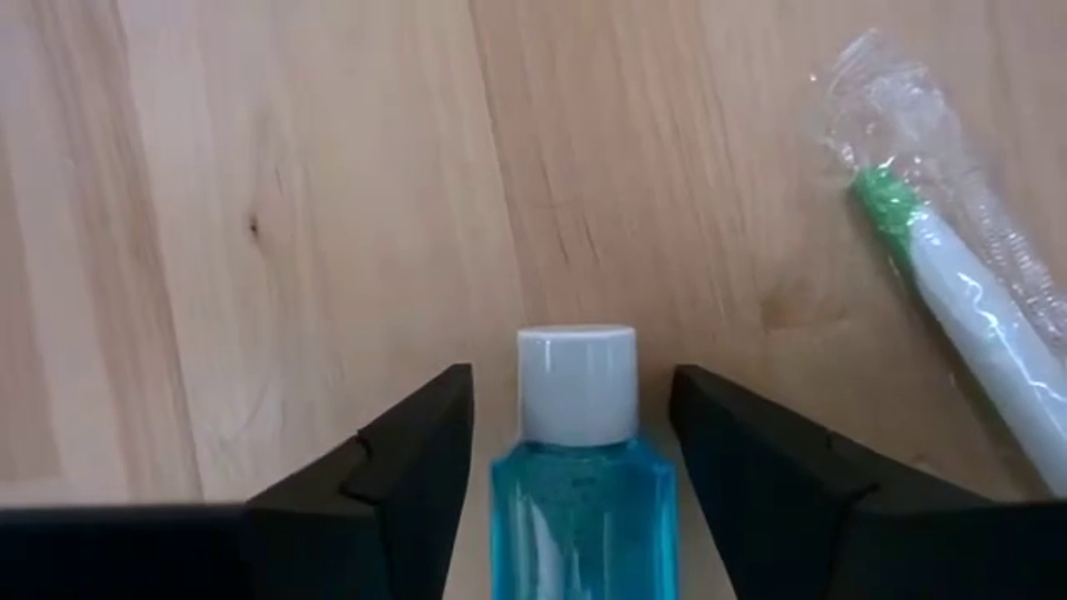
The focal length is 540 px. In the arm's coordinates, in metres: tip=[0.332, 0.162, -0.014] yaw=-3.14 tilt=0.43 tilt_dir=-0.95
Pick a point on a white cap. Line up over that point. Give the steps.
White cap: at (576, 359)
Going straight down, the gripper lands at: (583, 387)
Offset right in the image: about 0.002 m
Offset up in the image: about 0.008 m
Image right, in the arm's axes = (cos(yaw), sin(yaw)) = (cos(-3.14), sin(-3.14)) = (-1.000, -0.002)
Image up, in the arm's axes = (-sin(yaw), cos(yaw)) = (0.002, -1.000)
Move = offset right * image right + offset up * image up = 0.002 * (-1.000, -0.002) + 0.008 * (0.002, -1.000) = (-0.002, -0.008) m
New position = tip + move = (0.332, 0.162) + (-0.002, -0.008) = (0.330, 0.154) m
Distance to move = sqrt((-0.002)^2 + (-0.008)^2) = 0.008 m
Lined up before the move (within 0.02 m)? 0.008 < 0.02, so yes
